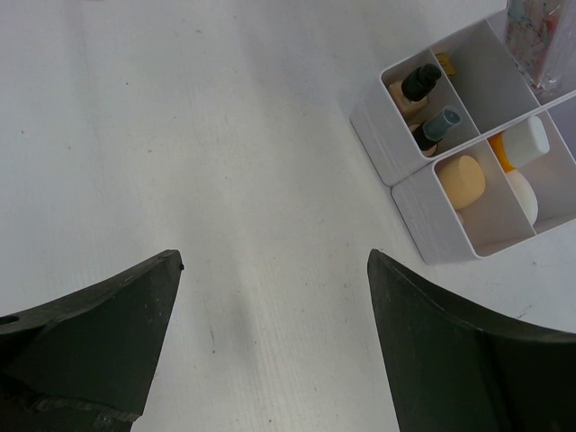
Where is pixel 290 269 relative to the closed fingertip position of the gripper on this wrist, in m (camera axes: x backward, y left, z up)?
(-0.172, -0.008, -0.027)

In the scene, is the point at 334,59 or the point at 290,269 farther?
the point at 334,59

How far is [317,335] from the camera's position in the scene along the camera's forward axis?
12.31 inches

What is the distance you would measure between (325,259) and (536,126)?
0.673 ft

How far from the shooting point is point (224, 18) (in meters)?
0.375

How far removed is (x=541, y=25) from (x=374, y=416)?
346mm

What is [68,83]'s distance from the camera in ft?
1.029

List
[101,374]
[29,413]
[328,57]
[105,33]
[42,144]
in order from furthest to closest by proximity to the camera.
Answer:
[328,57] > [105,33] > [42,144] > [101,374] > [29,413]

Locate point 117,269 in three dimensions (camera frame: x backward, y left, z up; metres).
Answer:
(-0.285, 0.139, -0.039)

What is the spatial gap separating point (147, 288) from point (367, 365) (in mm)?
257

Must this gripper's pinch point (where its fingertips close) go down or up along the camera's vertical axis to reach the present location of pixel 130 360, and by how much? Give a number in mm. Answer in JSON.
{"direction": "down", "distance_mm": 25}

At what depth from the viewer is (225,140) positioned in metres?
0.338

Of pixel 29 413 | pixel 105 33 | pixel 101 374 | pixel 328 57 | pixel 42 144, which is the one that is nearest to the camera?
pixel 29 413

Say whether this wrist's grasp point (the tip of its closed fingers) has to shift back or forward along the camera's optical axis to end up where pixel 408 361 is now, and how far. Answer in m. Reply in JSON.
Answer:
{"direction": "back", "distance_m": 0.047}

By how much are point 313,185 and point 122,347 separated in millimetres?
270

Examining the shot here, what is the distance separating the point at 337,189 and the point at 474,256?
138mm

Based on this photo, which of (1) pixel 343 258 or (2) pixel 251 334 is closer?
(2) pixel 251 334

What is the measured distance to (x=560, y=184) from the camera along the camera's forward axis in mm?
305

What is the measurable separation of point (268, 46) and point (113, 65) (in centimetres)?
15.8

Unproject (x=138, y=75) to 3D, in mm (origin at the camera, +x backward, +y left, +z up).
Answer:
(-332, 143, 139)

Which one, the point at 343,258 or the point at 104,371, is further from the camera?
the point at 343,258

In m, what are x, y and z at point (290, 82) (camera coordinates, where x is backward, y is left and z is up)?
(-0.375, -0.002, 0.148)

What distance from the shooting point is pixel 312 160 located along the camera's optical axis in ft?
1.173

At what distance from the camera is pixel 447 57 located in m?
0.339

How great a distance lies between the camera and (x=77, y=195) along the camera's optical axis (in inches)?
11.47

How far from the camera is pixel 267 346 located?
299 millimetres

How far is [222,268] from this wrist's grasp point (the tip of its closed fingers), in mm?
167
